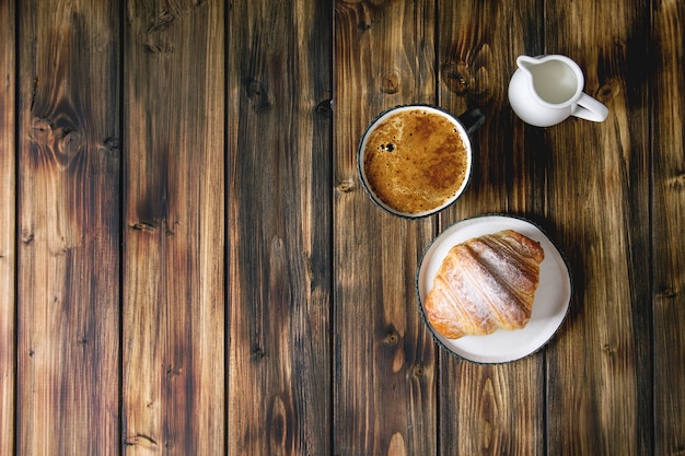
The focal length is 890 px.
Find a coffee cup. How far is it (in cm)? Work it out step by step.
Pixel: (417, 159)
Edge pixels: (366, 190), (484, 116)
Apparent size = √((484 − 366)² + (190 − 116)²) = 139 px
True size ≈ 13.5 cm
Distance from the camera = focal length × true size / apparent size = 890 × 13.5 / 139 = 86.4 cm
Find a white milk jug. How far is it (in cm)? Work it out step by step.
Pixel: (552, 92)
Edge pixels: (511, 78), (607, 112)
Apparent size = √((607 − 511)² + (112 − 78)²) = 102 px
True size ≈ 9.8 cm
Distance from the camera = focal length × true size / apparent size = 890 × 9.8 / 102 = 85.5 cm
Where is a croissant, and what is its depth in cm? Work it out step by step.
Pixel: (485, 285)
Edge pixels: (432, 326), (538, 244)
Apparent size = √((538 − 432)² + (326 − 244)²) = 134 px
True size ≈ 12.7 cm
Distance from the camera = focal length × true size / apparent size = 890 × 12.7 / 134 = 84.4 cm
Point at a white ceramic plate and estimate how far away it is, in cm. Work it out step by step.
Pixel: (542, 304)
Edge pixels: (447, 230), (546, 341)
Apparent size = √((546 − 447)² + (341 − 230)²) = 149 px
True size ≈ 14.8 cm
Distance from the camera = focal length × true size / apparent size = 890 × 14.8 / 149 = 88.4 cm
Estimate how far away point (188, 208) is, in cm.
92.4
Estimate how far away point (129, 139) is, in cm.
93.0
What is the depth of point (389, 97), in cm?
91.2
